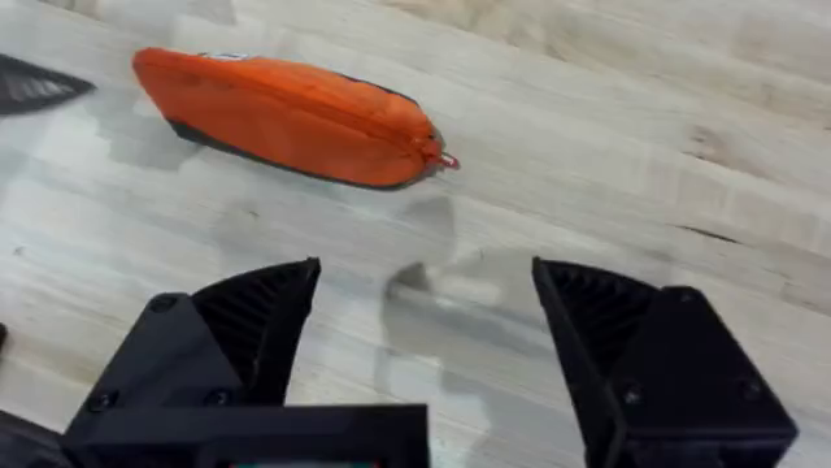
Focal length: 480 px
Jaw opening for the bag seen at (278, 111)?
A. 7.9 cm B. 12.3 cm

A.

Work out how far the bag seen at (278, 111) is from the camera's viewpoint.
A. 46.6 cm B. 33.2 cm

B.

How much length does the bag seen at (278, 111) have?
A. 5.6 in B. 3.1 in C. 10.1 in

C.

